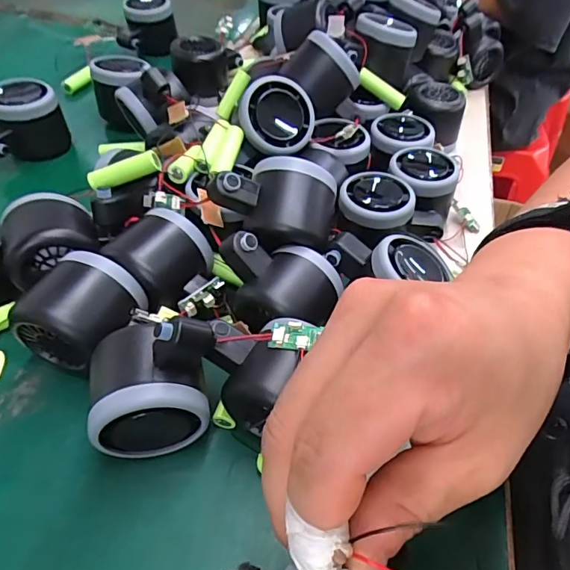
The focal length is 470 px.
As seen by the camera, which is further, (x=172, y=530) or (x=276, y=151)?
(x=276, y=151)

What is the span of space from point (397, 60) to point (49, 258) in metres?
0.352

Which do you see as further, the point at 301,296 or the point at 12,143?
the point at 12,143

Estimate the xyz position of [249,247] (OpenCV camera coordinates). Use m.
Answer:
(-0.019, -0.021, 0.287)

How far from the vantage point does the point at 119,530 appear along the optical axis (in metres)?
0.244

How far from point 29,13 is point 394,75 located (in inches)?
21.70

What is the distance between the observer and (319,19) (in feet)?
1.500

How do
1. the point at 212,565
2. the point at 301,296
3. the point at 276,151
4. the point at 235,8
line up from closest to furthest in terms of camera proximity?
the point at 212,565, the point at 301,296, the point at 276,151, the point at 235,8

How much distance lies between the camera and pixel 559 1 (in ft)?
2.341

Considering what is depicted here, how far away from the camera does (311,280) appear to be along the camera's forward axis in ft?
0.955

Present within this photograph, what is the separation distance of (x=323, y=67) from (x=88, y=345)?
11.49 inches

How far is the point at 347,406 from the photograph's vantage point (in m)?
0.102

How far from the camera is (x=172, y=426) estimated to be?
250 millimetres

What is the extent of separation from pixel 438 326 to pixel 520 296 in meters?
0.052

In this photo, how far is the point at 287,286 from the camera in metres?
0.284

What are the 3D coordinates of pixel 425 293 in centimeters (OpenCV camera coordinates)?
(3.4, 0.2, 10.7)

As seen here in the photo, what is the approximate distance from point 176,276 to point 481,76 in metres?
0.498

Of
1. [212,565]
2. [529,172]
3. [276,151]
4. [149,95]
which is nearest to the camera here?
[212,565]

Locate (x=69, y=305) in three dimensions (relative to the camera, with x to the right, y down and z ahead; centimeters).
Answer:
(-11.5, 1.3, 27.3)

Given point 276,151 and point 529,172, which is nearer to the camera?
point 276,151

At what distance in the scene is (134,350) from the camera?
0.835 feet

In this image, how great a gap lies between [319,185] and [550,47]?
2.319ft

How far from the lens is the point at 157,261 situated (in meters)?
0.308
